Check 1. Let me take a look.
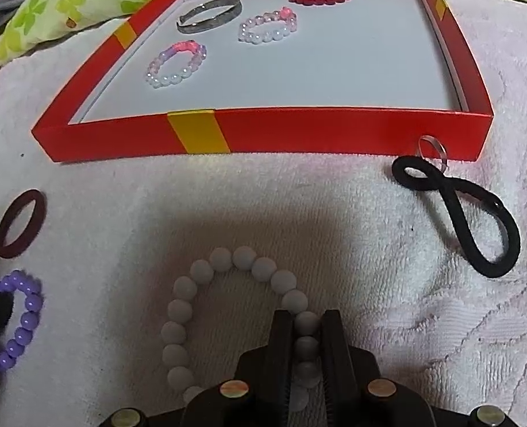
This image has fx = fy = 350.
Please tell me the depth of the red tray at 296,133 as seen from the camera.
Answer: 6.3 inches
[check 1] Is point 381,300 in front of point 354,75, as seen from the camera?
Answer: Yes
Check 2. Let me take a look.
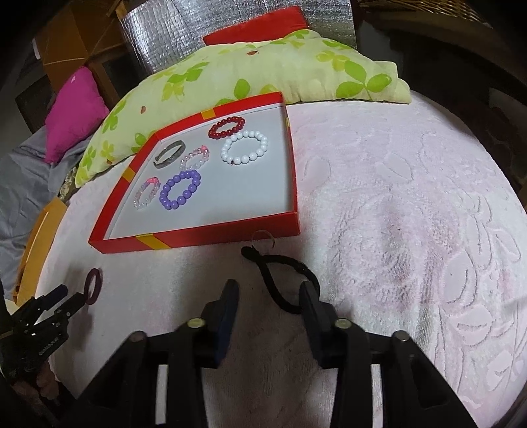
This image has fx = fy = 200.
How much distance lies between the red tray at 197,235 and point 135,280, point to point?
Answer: 3.8 inches
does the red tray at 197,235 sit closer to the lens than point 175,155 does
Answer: Yes
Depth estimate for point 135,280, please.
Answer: 7.0 inches
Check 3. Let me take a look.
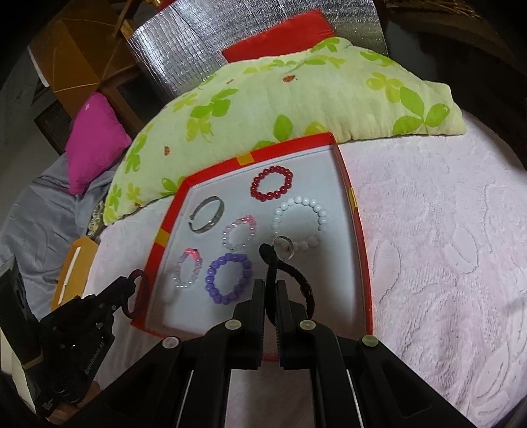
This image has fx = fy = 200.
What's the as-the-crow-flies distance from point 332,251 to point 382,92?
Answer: 9.4 inches
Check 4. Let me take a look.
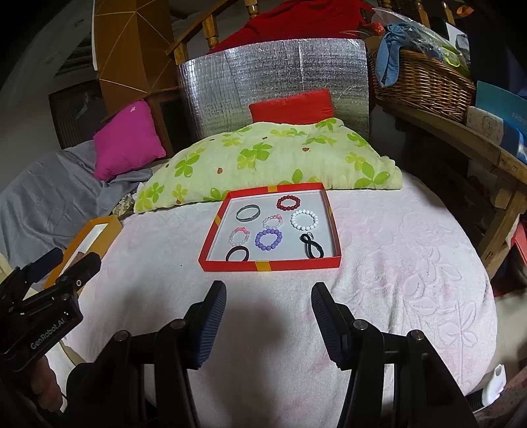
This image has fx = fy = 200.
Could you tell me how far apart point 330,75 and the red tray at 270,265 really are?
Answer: 38.1 inches
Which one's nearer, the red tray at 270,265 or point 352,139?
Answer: The red tray at 270,265
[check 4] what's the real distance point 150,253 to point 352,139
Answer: 28.8 inches
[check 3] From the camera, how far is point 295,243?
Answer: 8.1 inches
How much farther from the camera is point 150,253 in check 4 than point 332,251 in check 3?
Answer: 10.9 inches
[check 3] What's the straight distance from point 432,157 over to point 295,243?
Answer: 9.2 inches
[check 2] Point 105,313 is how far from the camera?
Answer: 6.4 inches
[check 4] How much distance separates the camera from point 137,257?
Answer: 17.9 inches
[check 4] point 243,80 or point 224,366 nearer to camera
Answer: Point 224,366
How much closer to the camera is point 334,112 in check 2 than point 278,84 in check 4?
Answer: 22.1 inches
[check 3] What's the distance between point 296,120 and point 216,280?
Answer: 9.3 inches
